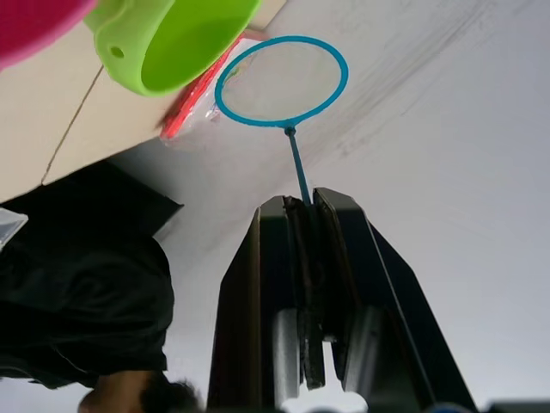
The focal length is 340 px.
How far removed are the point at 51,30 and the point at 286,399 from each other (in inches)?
5.43

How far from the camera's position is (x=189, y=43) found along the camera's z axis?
0.237m

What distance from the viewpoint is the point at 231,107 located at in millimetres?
167

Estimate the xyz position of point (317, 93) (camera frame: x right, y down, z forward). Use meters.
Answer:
(0.023, -0.061, 0.185)

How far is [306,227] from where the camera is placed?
0.251 feet

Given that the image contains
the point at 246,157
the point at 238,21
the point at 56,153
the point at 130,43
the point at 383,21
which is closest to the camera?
the point at 130,43

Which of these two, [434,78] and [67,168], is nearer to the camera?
[67,168]

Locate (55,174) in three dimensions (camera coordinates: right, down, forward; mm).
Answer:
(-249, -33, 379)

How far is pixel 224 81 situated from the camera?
0.172 metres

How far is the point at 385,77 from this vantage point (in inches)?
25.58

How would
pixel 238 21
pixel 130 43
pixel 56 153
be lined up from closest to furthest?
1. pixel 130 43
2. pixel 238 21
3. pixel 56 153

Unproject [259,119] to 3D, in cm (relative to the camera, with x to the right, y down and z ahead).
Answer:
(-0.8, -4.3, 17.0)

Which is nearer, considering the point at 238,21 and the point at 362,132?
the point at 238,21

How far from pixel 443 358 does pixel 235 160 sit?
0.774 meters

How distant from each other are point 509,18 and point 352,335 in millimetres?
719

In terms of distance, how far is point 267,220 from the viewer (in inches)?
2.90

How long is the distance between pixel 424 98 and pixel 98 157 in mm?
576

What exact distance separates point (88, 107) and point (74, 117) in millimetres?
17

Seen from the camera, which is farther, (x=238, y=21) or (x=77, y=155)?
(x=77, y=155)

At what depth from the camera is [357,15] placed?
0.578 metres

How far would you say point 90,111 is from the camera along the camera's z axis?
329mm

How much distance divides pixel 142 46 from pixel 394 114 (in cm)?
60.1

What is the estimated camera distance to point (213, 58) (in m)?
0.247
